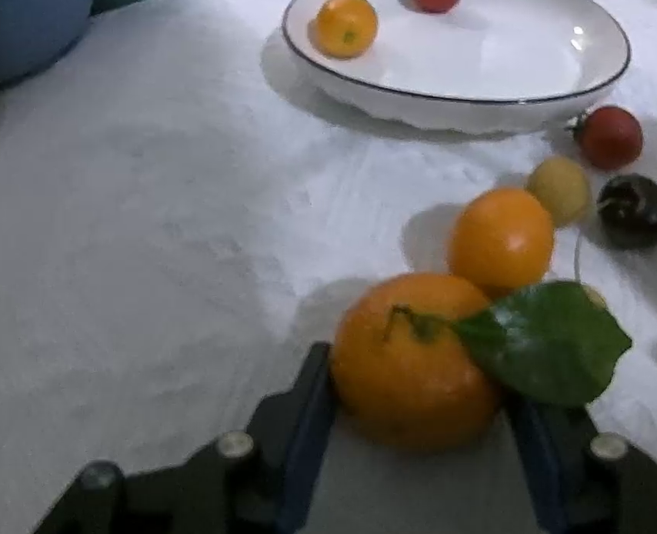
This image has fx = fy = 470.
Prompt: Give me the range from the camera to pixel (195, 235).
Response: about 0.17 m

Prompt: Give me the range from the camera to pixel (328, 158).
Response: about 0.19 m

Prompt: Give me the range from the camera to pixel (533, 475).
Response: about 0.08 m

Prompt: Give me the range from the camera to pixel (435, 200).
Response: about 0.17 m

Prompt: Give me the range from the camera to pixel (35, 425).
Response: about 0.13 m

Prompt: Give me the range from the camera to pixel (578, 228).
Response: about 0.15 m

